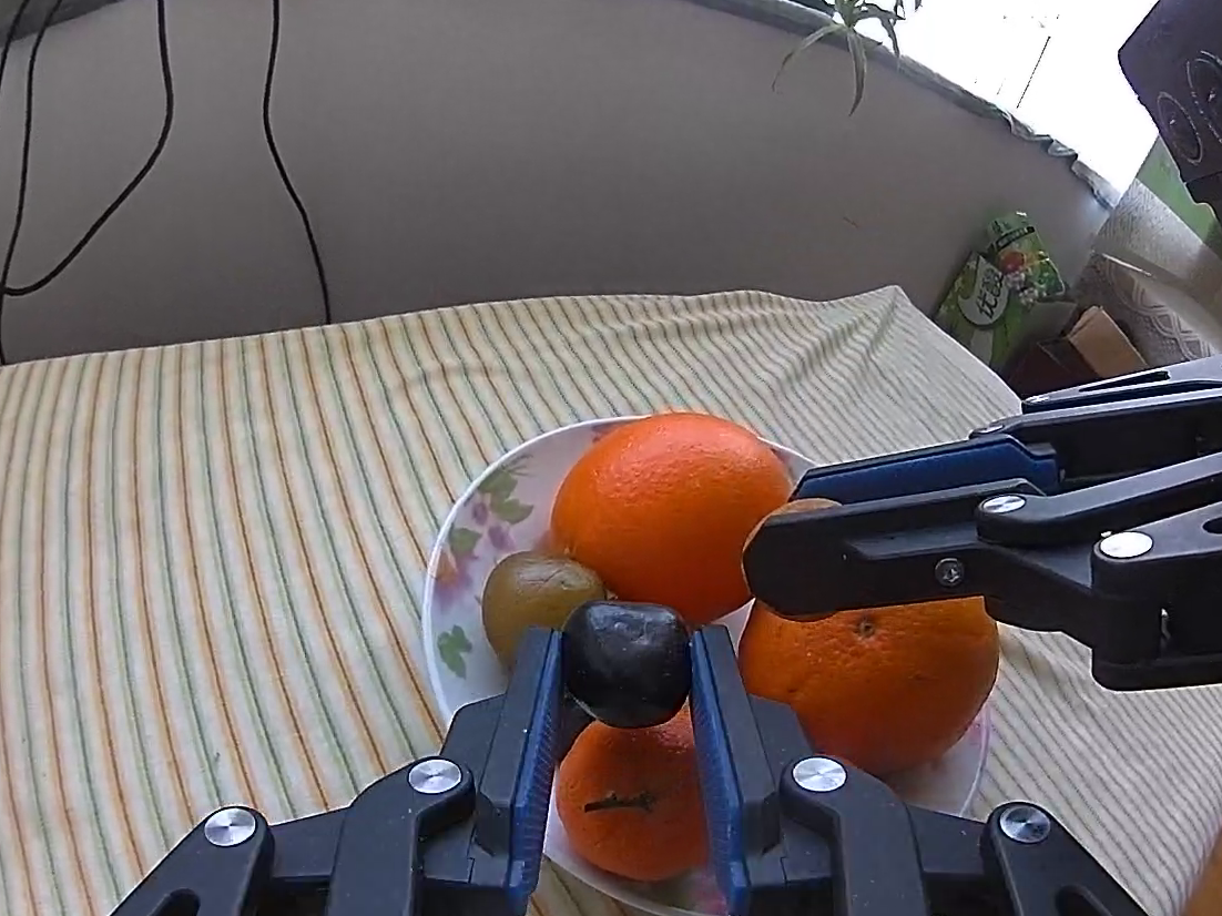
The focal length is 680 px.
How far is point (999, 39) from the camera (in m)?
1.531
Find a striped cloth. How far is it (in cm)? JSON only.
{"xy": [70, 608], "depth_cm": 15.4}
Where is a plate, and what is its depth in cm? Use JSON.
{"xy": [501, 512], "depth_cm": 20.2}
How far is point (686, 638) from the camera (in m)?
0.118
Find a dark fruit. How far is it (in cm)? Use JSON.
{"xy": [624, 648], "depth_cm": 11.3}
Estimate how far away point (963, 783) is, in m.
0.163
